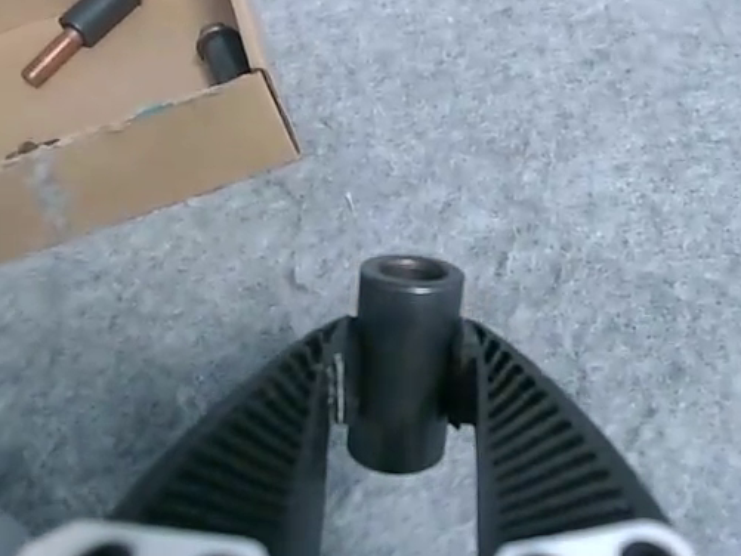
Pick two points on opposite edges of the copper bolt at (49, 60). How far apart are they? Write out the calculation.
True span ≈ 3.2 cm
Edge pixels: (28, 82), (78, 32)
Span in pixels = √((78 − 28)² + (82 − 32)²) = 71 px
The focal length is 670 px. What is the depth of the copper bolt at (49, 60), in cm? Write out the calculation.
Distance = focal length × true span ÷ span in pixels = 670 × 3.2 ÷ 71 = 30.2 cm
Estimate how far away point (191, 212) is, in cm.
26.1
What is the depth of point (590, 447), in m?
0.090
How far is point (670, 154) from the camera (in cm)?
25.1
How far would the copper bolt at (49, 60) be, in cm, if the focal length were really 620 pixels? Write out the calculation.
Distance = focal length × true span ÷ span in pixels = 620 × 3.2 ÷ 71 = 27.9 cm
